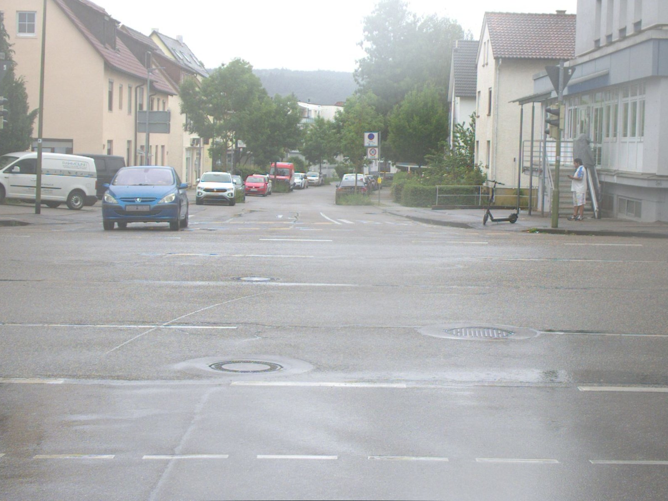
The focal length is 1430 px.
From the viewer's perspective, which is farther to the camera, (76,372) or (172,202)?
(172,202)

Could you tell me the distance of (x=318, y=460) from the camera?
904cm

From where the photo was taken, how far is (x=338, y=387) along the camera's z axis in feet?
40.3

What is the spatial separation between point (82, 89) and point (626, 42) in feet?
96.4

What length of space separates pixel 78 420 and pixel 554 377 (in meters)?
4.76

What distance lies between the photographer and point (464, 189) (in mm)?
75153

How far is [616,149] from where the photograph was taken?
4580 cm

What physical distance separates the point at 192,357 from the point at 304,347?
4.13ft

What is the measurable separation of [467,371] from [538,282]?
8008 millimetres

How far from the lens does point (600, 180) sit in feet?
130

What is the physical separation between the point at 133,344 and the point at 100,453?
18.1ft

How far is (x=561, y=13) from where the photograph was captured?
77821 millimetres

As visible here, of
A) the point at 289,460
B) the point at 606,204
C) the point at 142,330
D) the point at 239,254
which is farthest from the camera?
the point at 606,204

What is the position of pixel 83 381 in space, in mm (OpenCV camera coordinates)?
(-2191, 1140, 12507)

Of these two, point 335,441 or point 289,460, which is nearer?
point 289,460

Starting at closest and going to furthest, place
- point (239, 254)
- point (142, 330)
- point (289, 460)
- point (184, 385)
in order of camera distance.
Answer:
1. point (289, 460)
2. point (184, 385)
3. point (142, 330)
4. point (239, 254)

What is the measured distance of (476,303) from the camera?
60.1 ft

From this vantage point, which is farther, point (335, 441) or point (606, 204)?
point (606, 204)

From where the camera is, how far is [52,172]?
129 feet

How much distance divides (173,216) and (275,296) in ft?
44.3

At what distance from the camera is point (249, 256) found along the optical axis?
2430cm

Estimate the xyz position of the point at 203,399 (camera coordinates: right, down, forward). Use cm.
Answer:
(-107, 121, 1172)

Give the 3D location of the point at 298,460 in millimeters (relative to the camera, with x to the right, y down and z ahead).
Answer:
(-222, 1313, 9018)
